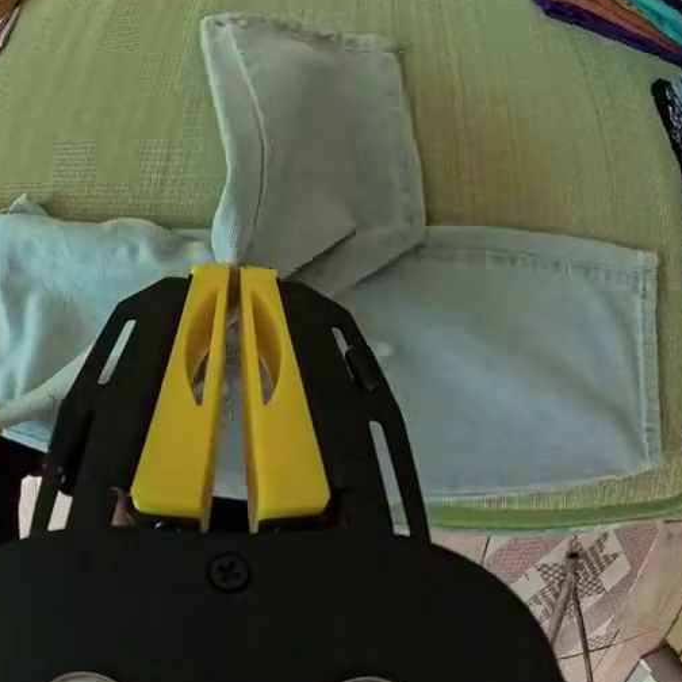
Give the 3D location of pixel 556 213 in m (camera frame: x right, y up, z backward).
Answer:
(0.228, 0.118, -0.354)

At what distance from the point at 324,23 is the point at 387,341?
37.1cm

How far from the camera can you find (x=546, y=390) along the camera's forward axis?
1.127 feet

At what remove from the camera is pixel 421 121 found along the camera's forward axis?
0.35m

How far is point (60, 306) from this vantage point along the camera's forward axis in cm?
32.4

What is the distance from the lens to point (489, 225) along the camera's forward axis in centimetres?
35.4

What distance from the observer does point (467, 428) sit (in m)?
0.34

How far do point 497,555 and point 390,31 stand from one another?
115.1 centimetres

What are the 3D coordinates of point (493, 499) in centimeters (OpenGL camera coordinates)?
(14.8, -14.8, -34.0)

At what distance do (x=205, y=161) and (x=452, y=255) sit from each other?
0.27 meters

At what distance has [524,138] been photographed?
0.36m

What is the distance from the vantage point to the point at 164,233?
0.32 meters

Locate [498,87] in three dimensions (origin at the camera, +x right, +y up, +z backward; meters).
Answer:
(0.195, 0.266, -0.356)

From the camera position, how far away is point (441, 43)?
0.36m

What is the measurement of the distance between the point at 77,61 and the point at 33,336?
40.2 cm

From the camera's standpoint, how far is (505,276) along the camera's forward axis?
0.35m

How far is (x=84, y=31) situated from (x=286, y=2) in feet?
1.04

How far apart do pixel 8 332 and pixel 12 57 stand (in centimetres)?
49.5
